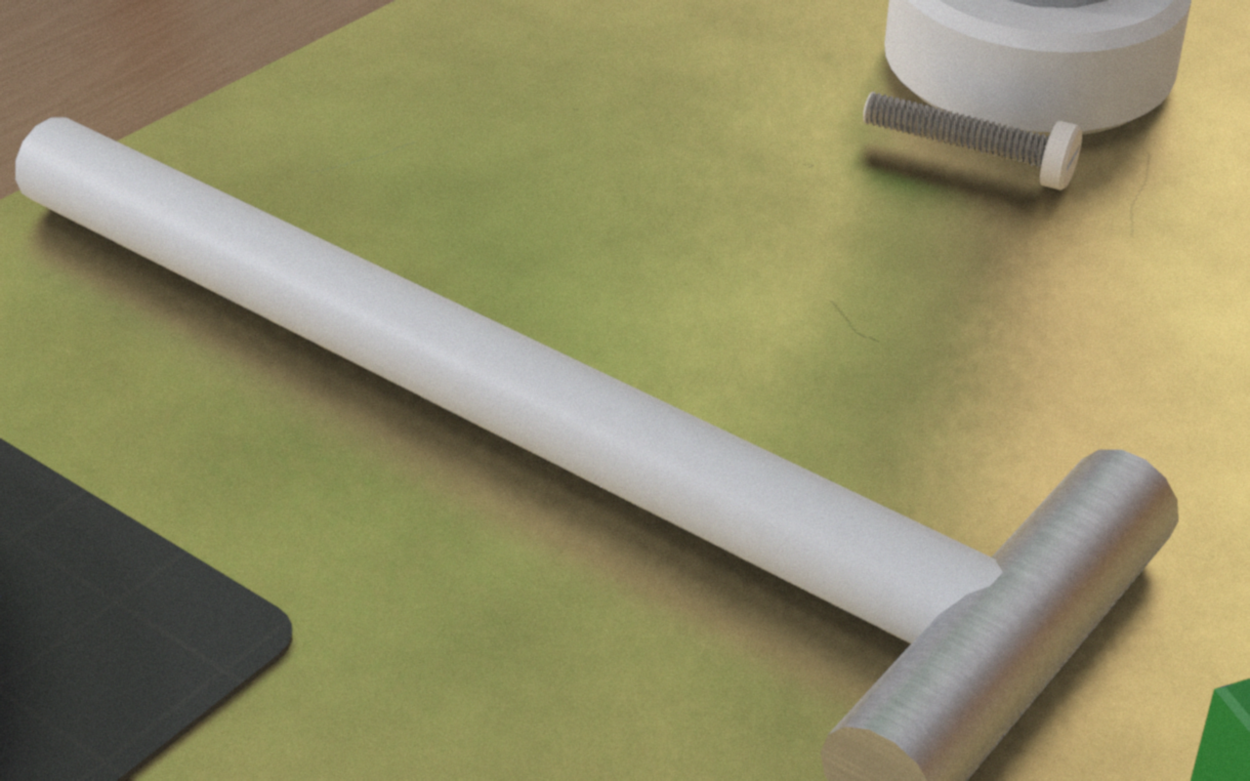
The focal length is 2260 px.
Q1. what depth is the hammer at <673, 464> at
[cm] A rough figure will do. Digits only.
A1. 52

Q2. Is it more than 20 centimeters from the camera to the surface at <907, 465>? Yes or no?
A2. yes

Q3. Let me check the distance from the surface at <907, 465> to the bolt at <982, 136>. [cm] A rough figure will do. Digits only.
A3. 14

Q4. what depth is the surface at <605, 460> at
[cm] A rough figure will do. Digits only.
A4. 53

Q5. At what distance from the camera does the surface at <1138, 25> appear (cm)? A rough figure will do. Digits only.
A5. 66

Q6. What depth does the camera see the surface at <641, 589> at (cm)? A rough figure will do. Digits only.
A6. 52

